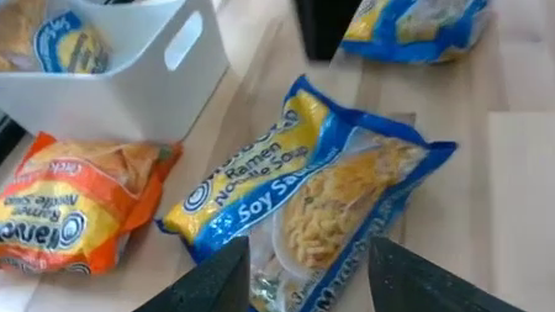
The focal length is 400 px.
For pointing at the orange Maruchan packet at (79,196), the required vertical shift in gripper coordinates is down.
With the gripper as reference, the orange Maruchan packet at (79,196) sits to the left.
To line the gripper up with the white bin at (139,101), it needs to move 102 millimetres left.
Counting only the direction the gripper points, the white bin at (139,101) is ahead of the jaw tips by 179 millimetres.
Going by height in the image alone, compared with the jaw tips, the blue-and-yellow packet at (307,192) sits higher.
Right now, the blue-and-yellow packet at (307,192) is 97 millimetres from the gripper tips.
